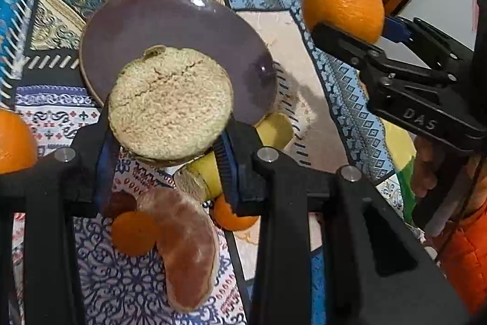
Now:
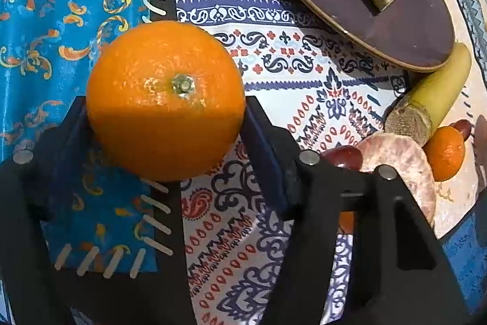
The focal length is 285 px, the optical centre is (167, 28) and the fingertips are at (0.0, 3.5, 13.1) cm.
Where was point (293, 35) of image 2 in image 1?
[91, 114]
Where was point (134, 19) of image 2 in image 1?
out of view
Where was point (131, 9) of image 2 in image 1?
out of view
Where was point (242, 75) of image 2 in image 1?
[48, 139]
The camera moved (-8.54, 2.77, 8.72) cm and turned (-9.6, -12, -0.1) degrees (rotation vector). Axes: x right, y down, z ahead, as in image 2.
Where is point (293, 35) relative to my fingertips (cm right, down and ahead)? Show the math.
Same point in image 1: (91, 114)
Lens distortion: too large to triangulate
Estimated depth ≈ 14.9 cm
Right of the camera ≈ 7.1 cm
Down from the camera ≈ 0.4 cm
Offset = (right, down, depth) - fingertips = (7.1, 0.4, 14.9) - (0.0, 3.5, 13.1) = (7.1, -3.1, 1.8) cm
Between the fingers? no
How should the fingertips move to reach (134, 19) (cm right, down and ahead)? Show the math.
Same point in image 1: out of view, so can't triangulate
Estimated depth ≈ 14.1 cm
Right of the camera = (x - centre x) · depth / focal length = (134 - 167) · 14.1 / 285 = -1.6 cm
Down from the camera = (y - centre y) · depth / focal length = (19 - 28) · 14.1 / 285 = -0.4 cm
Offset = (right, down, depth) - fingertips = (-1.6, -0.4, 14.1) - (0.0, 3.5, 13.1) = (-1.6, -3.9, 1.0) cm
Between the fingers? no
